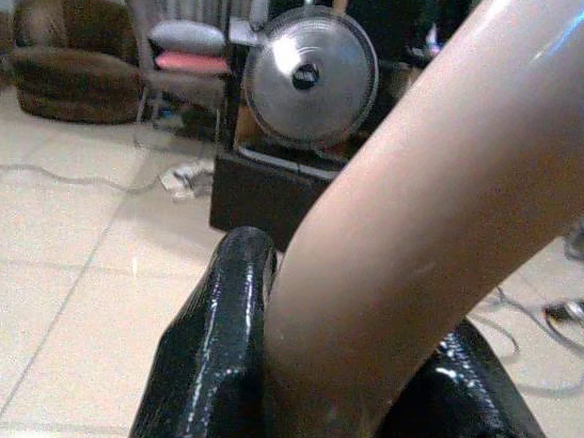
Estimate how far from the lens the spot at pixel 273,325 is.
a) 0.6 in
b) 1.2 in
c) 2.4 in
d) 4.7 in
c
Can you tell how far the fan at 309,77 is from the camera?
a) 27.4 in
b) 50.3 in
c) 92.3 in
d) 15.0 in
b
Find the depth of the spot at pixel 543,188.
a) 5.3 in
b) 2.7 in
b
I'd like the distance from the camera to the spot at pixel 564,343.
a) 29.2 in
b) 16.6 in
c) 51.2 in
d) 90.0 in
c
